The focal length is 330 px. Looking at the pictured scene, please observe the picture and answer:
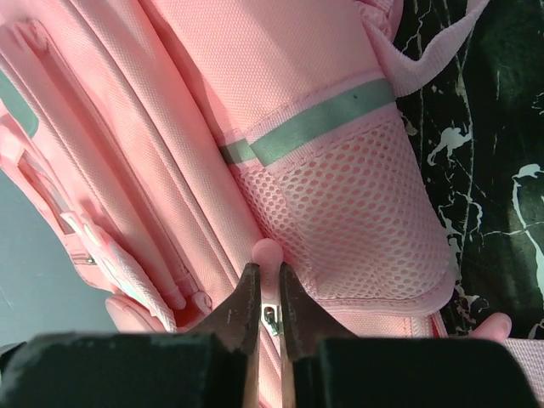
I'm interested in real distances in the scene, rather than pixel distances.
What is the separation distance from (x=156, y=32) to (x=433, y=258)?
134 millimetres

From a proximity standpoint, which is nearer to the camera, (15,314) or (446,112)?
(446,112)

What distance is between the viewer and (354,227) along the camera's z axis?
11.9 cm

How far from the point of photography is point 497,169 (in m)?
0.127

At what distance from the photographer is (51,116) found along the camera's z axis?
0.432 feet

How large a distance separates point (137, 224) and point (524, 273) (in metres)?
0.167

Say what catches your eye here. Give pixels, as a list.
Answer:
- mesh side pocket (357, 229)

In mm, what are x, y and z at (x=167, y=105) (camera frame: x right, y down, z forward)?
(-40, -38, 124)

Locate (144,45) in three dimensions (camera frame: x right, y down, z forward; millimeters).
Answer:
(-47, -59, 119)

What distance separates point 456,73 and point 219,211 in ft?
0.339

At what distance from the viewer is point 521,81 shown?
4.32 inches

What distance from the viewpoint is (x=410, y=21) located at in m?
0.124

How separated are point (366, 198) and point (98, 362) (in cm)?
9.5

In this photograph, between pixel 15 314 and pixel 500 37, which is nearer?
pixel 500 37

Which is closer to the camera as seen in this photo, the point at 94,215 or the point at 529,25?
the point at 529,25

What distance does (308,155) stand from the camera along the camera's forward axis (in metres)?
0.110

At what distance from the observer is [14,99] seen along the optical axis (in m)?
0.136

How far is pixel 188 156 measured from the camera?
12.8 cm
